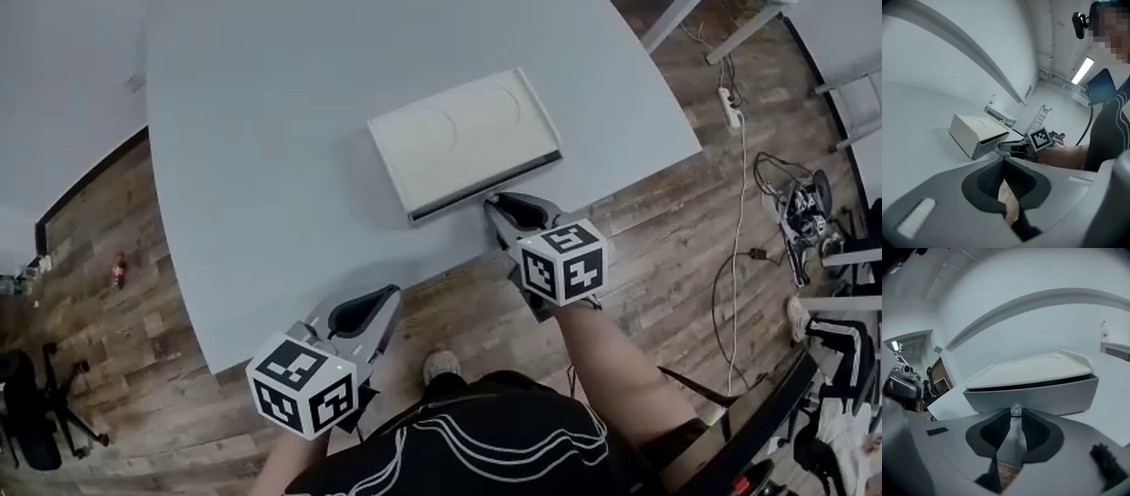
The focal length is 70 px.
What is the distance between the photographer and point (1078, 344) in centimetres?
64.7

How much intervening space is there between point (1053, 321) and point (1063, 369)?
3.364 ft

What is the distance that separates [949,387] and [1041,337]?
3.803 metres

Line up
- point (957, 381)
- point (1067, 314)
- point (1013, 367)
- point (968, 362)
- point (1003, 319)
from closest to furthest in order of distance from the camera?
1. point (1013, 367)
2. point (1067, 314)
3. point (1003, 319)
4. point (968, 362)
5. point (957, 381)

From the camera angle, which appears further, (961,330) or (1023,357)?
(961,330)

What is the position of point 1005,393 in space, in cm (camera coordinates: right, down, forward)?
(-0.2, 3.5, 11.3)

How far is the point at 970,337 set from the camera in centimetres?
138.1

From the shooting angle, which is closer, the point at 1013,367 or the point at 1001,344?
the point at 1013,367

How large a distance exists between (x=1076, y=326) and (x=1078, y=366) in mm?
1085

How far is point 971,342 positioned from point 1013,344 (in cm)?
93.7

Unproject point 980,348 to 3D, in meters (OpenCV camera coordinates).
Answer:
(-0.497, -0.458, 1.364)

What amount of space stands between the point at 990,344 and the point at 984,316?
0.468 m

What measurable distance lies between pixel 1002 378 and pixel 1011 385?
0.025 m

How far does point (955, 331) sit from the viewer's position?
4.292 feet

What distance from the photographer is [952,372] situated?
1.949 m

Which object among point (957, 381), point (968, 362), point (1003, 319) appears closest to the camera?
point (1003, 319)

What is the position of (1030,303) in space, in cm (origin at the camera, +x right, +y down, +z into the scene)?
(29.5, -91.8, 72.9)

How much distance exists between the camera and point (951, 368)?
193.1 cm

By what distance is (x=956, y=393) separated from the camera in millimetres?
354

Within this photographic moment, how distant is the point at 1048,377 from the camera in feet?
0.298

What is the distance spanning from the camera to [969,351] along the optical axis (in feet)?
5.045

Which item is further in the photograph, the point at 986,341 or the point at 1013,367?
the point at 986,341

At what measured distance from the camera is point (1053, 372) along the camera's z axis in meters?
0.096
